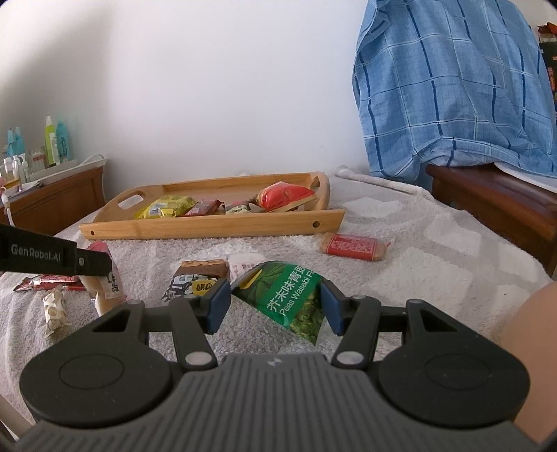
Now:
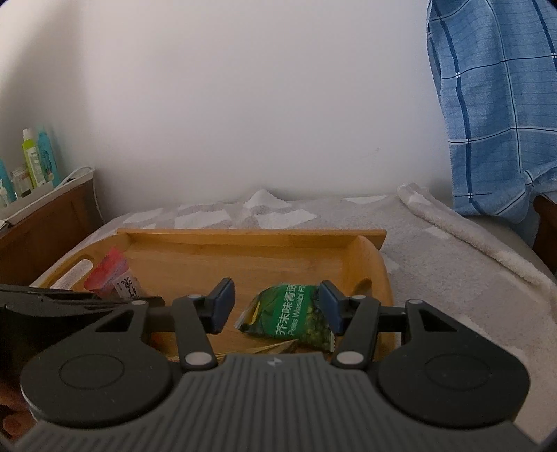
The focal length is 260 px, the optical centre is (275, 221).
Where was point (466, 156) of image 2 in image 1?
[376, 145]
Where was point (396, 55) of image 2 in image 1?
[334, 88]
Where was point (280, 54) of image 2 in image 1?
[262, 85]
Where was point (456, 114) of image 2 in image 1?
[368, 121]
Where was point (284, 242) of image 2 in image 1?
[271, 179]
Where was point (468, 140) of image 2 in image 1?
[375, 135]
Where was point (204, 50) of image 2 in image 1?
[212, 77]
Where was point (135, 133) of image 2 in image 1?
[150, 130]
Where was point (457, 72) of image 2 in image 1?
[369, 96]
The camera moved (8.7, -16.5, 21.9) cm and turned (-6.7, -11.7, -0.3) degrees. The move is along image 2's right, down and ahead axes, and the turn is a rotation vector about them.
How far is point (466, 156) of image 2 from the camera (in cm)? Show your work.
In image 1: (376, 145)
Lens distortion: too large to triangulate
Depth ≈ 31.7 cm
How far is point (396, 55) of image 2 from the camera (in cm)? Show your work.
In image 1: (334, 88)
Lens distortion: too large to triangulate
Depth ≈ 33.5 cm
